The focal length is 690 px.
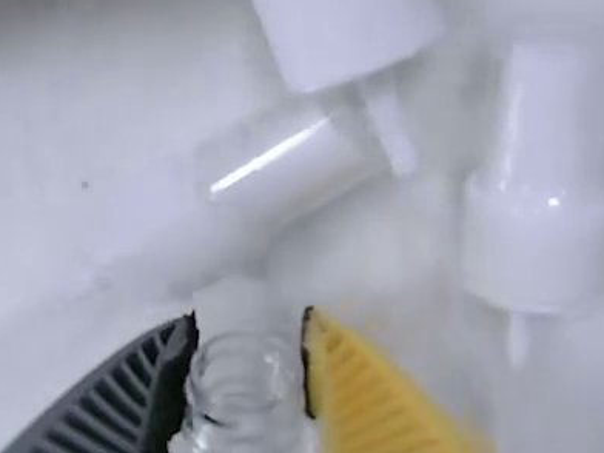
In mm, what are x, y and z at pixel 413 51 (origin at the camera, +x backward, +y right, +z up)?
(-105, 17, 26)

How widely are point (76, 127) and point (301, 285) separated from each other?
5.1 centimetres

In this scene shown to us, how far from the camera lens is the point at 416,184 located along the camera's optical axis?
12.2 cm

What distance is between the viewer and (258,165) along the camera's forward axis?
0.396ft

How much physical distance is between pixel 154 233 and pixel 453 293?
5.6 centimetres

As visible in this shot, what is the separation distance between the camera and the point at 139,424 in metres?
0.099

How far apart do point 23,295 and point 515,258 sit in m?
0.092

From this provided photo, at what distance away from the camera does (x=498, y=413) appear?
0.138 meters

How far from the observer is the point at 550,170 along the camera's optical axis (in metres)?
0.113

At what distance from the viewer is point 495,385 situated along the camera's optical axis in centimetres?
13.5

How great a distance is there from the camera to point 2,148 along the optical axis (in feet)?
0.410

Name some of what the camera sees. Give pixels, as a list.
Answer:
- clear bottle (239, 407)

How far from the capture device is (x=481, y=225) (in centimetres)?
11.7

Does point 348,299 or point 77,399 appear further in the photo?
point 348,299

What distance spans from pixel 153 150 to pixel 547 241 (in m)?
0.069

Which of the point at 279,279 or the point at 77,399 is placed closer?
the point at 77,399

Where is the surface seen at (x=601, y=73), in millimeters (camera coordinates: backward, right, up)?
(-110, 46, 24)
